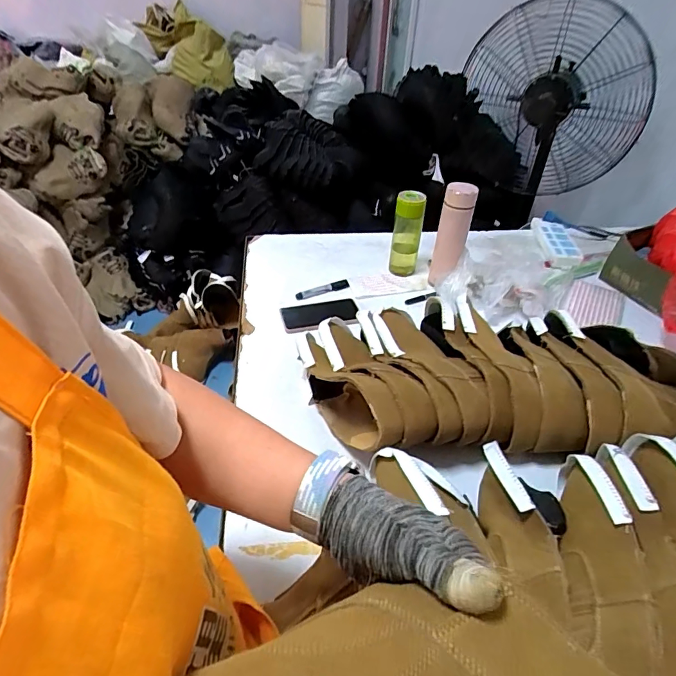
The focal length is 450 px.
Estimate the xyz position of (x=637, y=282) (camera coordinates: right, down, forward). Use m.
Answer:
(0.708, -0.132, 1.062)

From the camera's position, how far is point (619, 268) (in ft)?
3.625

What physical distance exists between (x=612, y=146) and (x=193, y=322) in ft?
5.635

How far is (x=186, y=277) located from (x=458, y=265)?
134.9 cm

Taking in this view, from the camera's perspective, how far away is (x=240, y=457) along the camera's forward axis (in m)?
0.333

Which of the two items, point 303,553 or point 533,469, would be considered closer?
point 303,553

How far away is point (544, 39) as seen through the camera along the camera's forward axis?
1.452m

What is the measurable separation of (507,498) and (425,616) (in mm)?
314

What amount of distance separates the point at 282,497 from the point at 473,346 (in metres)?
0.480

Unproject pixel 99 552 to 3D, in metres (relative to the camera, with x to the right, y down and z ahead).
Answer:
(-0.099, 0.089, 0.185)

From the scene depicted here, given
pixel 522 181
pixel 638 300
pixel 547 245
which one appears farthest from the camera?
pixel 522 181

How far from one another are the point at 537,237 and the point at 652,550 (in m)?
0.964

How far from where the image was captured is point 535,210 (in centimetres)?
173.0

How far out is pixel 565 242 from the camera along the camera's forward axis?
1.247 metres

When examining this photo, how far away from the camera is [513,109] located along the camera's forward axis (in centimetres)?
159.1

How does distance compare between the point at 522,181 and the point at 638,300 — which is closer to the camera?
the point at 638,300

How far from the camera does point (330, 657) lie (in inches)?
8.96

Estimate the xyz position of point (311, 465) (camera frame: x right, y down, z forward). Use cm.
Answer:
(-2.0, 9.4, 33.2)

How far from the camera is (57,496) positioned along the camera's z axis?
17.6 cm

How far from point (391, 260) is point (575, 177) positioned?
1.057 metres

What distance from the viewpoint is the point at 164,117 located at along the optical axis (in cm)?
235.4

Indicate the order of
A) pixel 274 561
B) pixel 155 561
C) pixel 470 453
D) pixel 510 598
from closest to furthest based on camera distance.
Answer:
1. pixel 155 561
2. pixel 510 598
3. pixel 274 561
4. pixel 470 453

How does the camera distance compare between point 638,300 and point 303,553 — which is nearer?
point 303,553
